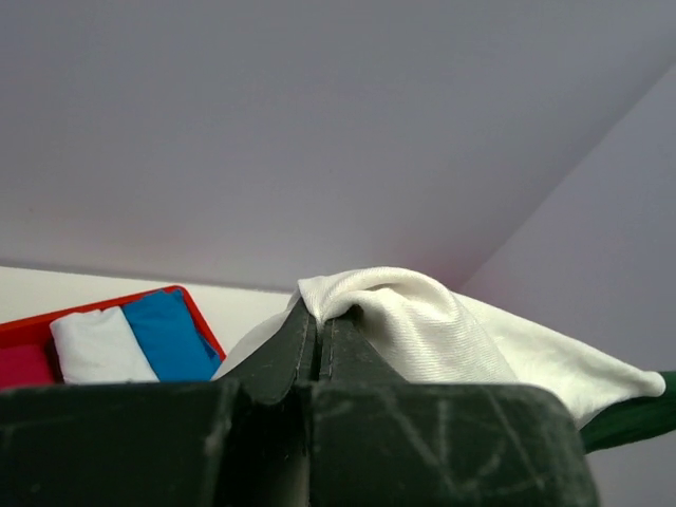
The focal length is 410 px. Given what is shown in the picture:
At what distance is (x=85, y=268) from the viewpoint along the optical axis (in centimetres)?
75.4

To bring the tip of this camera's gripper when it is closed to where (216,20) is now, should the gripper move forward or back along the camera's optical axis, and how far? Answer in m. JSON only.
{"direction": "forward", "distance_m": 0.367}

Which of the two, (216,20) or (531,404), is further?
(216,20)

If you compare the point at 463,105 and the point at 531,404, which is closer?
the point at 531,404

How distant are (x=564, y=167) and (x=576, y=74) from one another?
22.8 centimetres

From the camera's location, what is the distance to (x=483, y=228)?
983 mm

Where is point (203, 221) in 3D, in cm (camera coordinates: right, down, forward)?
(-25.0, -6.9, 74.8)

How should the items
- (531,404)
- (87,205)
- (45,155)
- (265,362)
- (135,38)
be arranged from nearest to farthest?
1. (531,404)
2. (265,362)
3. (135,38)
4. (45,155)
5. (87,205)

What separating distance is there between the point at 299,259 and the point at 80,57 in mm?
515

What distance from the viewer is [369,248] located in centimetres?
93.0

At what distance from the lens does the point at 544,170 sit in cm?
89.0

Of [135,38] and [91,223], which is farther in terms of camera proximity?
[91,223]

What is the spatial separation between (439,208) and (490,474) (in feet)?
2.933

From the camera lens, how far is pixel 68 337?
574 millimetres

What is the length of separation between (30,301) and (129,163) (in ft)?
0.941

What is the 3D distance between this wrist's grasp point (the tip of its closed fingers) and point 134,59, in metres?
0.532

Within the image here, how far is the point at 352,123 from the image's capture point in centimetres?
67.9

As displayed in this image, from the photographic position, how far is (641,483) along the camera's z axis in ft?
2.428

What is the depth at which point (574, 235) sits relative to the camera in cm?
89.8

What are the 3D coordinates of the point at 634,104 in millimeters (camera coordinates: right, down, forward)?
(587, -311, 818)

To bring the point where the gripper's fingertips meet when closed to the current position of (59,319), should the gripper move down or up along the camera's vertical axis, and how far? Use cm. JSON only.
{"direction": "down", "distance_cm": 7.1}

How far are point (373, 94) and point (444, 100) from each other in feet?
0.426

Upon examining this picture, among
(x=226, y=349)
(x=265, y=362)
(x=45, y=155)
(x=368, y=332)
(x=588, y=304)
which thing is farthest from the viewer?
(x=588, y=304)

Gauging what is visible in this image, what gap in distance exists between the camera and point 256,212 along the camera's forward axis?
30.22 inches

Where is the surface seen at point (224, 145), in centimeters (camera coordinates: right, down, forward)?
(-18.3, -18.0, 64.8)

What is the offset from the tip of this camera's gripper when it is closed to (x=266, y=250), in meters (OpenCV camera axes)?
(-0.147, -0.034, 0.700)

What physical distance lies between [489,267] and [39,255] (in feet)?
3.234
